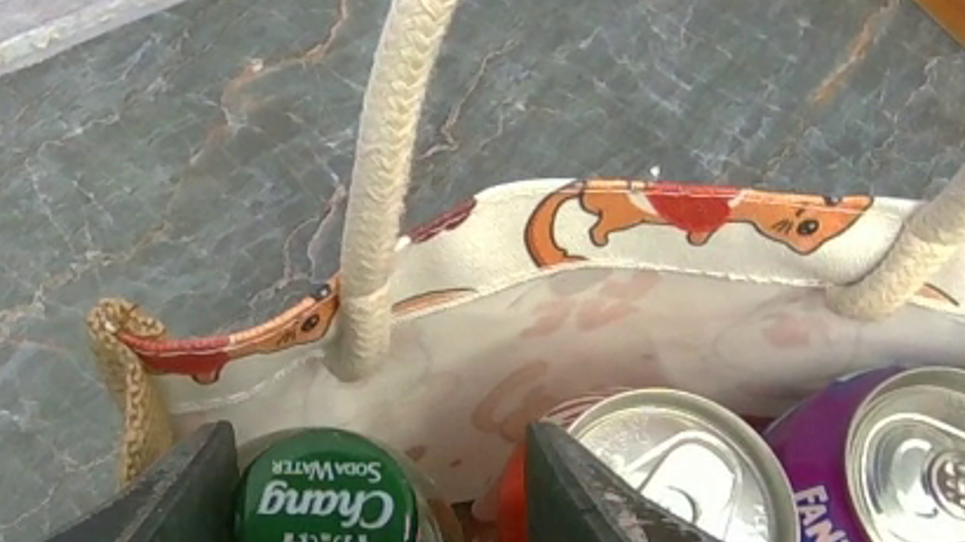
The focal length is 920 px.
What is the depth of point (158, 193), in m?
0.335
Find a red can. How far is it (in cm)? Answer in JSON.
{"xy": [689, 470], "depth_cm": 19.1}
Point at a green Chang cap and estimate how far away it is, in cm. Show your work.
Position in the image: (325, 519)
Edge pixels: (235, 523), (416, 523)
Apparent span = 416 - 235 = 181 px
True span ≈ 2.6 cm
Depth = focal length × true span / apparent span = 920 × 2.6 / 181 = 13.2 cm
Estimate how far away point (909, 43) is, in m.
0.390
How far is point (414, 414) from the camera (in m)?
0.215
